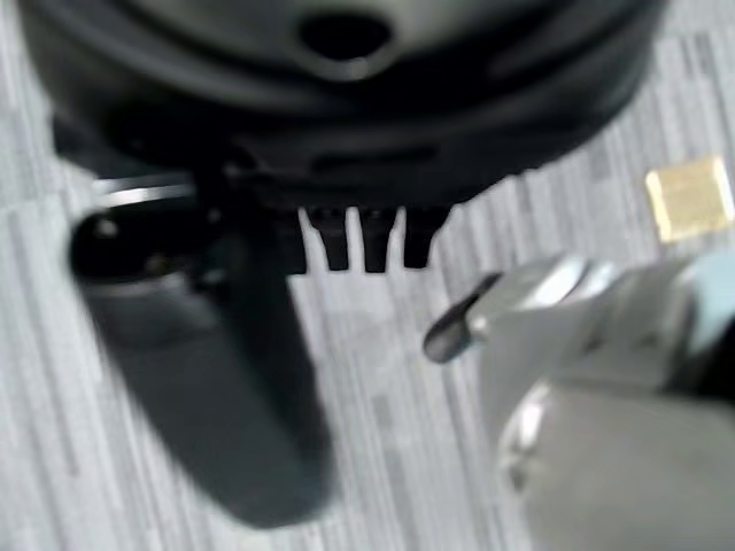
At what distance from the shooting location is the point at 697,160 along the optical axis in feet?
1.98

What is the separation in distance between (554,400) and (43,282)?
0.78 m

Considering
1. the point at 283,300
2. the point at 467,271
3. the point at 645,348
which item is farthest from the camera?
the point at 467,271

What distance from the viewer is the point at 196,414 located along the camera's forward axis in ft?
0.26

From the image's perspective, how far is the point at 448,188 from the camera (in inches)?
2.71

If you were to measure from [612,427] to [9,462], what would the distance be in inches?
36.43

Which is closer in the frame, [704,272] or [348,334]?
[704,272]

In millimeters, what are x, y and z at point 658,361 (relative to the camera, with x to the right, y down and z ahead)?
(80, 20, 95)

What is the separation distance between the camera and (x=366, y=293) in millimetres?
600

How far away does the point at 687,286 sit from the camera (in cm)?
10.2

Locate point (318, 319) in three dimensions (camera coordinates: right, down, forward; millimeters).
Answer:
(-84, 57, 607)

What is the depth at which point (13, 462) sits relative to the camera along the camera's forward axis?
0.61 metres

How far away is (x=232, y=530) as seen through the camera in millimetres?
604

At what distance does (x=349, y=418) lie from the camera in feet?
2.02

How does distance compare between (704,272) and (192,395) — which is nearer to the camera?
(192,395)

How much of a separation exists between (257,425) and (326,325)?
20.62 inches

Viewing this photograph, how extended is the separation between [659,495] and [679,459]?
0.035 ft

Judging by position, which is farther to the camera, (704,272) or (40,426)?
(40,426)

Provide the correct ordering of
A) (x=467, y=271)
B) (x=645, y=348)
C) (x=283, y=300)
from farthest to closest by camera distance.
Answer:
(x=467, y=271) → (x=645, y=348) → (x=283, y=300)

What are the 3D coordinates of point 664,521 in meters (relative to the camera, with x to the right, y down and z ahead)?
(0.072, 0.057, 0.082)

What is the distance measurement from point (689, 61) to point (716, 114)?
4.08 inches

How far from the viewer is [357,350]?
2.000ft

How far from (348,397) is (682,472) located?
56.4cm
